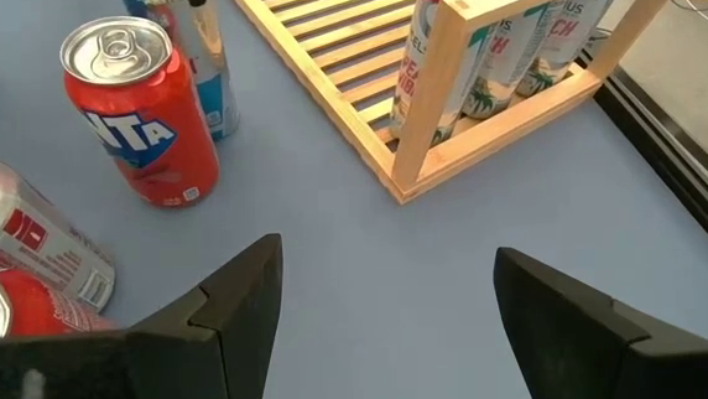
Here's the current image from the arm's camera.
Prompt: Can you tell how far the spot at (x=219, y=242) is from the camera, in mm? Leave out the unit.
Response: 295

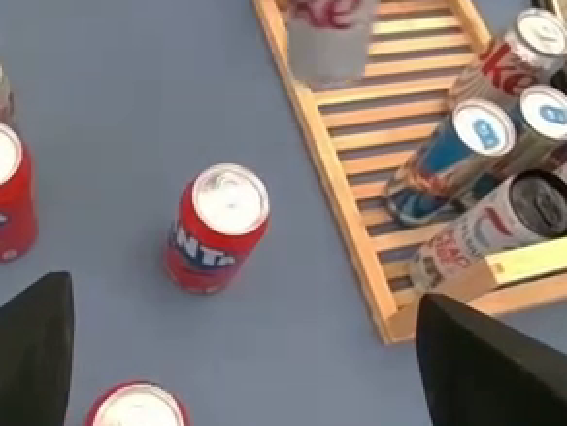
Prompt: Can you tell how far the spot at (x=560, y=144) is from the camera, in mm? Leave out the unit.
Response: 537

